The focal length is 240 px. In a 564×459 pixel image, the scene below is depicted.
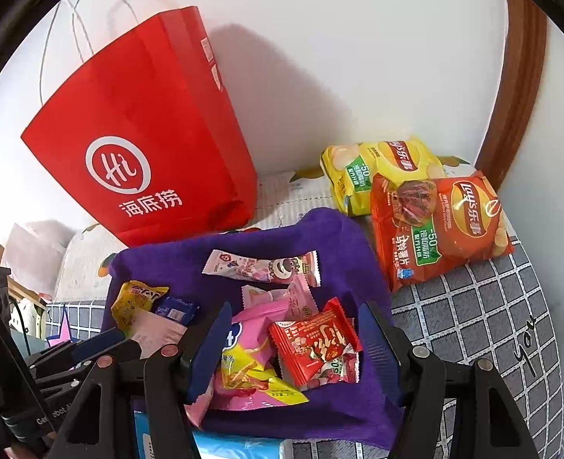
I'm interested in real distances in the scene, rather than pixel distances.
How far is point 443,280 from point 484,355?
103 millimetres

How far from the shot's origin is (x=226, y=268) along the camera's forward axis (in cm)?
24.3

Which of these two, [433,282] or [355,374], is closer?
[355,374]

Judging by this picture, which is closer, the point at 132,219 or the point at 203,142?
the point at 203,142

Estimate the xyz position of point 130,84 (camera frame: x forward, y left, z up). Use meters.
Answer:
(0.134, 0.123, 0.118)

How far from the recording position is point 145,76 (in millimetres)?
133

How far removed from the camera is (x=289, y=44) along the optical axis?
22.3cm

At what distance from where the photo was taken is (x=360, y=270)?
210 mm

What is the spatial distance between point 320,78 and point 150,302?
1.168ft

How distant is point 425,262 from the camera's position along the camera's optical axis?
0.20 metres

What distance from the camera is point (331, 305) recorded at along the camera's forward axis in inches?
7.90

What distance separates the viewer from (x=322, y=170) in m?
0.35

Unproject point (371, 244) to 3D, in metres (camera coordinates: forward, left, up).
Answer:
(0.249, -0.100, -0.016)

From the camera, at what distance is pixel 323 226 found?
9.75 inches

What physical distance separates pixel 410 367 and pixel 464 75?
41.7cm

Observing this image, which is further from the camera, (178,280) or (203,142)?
(178,280)

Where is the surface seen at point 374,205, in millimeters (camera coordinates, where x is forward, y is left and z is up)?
(241, -99, 26)

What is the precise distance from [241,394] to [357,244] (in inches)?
7.05

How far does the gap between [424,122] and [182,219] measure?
393 millimetres

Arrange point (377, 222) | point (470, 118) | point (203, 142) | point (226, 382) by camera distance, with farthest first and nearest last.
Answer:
point (470, 118) → point (377, 222) → point (203, 142) → point (226, 382)

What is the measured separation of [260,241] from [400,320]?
17.1 centimetres

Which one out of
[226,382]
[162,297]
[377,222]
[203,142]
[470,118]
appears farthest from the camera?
[470,118]

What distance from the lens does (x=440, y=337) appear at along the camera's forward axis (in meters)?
0.18
